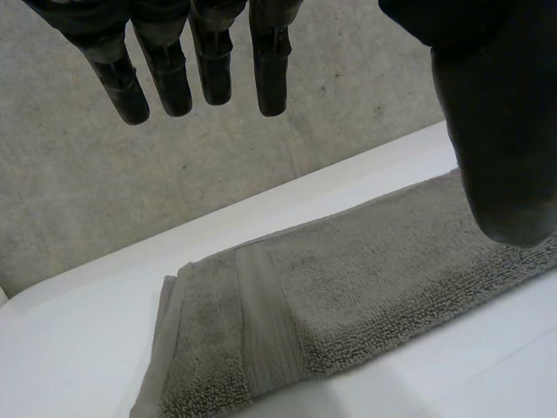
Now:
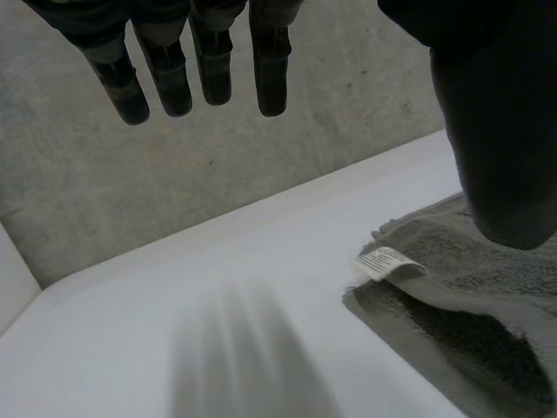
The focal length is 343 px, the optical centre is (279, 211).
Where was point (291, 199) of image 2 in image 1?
[264, 203]
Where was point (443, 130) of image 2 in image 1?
[415, 132]
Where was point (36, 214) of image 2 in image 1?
[1, 221]
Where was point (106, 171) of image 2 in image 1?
[76, 176]
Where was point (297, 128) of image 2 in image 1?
[271, 131]
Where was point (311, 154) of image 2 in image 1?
[285, 157]
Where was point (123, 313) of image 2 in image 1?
[88, 322]
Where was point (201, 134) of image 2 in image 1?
[174, 138]
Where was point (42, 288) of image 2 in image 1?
[8, 298]
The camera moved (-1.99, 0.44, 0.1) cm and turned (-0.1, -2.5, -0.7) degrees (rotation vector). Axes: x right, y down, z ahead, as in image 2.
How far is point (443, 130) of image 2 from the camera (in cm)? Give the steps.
In image 1: (415, 132)
Lens distortion: small
Without the rotation = (415, 132) rotated by (0.1, 2.5, 0.7) degrees = (434, 132)
Shift in x = 434 − 443 = -9 px, too small to triangulate
Depth by eye ≈ 74.2 cm
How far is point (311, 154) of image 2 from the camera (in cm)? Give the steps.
In image 1: (285, 157)
Lens distortion: small
Without the rotation = (285, 157) rotated by (0.1, 2.5, 0.7) degrees = (301, 156)
Shift in x = 301 − 311 = -10 px
Pixels from centre = 301 − 279 = 22 px
Depth = (focal length × move right − pixels from centre × move ahead) / shift = (343 × (-1.99) − 22 × 0.1) / (-10) = (-682.57 − 2.2) / (-10) = -684.77 / (-10) = 68.5 cm
